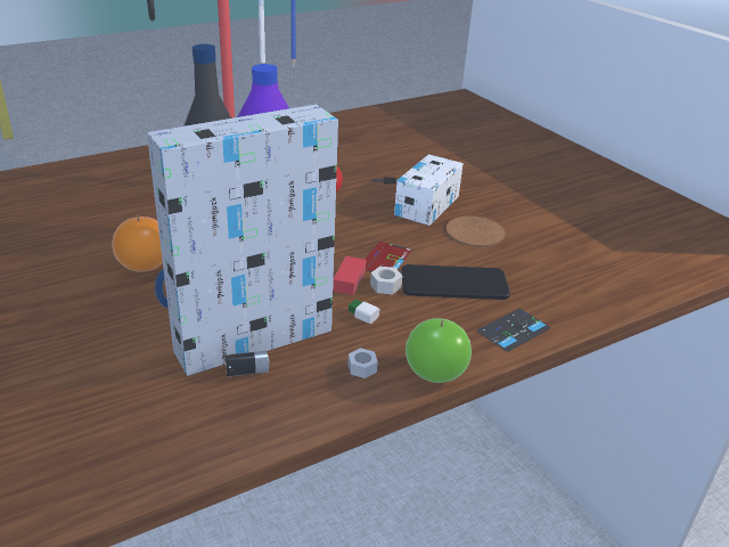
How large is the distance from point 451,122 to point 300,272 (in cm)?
82.4

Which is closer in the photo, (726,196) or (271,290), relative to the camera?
(271,290)

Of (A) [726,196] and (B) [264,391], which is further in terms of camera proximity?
(A) [726,196]

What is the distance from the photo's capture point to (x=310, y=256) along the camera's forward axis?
850mm

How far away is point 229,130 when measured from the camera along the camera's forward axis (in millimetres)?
735

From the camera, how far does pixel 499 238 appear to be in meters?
1.15

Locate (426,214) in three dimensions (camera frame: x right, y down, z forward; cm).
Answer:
(10.0, -9.5, 117.1)

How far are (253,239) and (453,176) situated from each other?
0.51 meters

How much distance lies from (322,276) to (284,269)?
5.7 centimetres

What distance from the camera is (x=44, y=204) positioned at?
1177 mm

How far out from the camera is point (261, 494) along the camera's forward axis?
1.75 metres

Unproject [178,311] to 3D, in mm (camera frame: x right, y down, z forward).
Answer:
(-209, 43, 799)

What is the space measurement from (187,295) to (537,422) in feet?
4.19

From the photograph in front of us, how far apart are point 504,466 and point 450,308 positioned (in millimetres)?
1014

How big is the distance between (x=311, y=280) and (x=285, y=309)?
47 millimetres

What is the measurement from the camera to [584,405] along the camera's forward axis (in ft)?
5.49

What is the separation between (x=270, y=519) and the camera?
1.69 m

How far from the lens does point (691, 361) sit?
138.9 centimetres

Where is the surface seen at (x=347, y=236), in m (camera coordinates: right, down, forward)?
(-0.026, -0.058, 1.137)

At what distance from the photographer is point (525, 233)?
1173mm
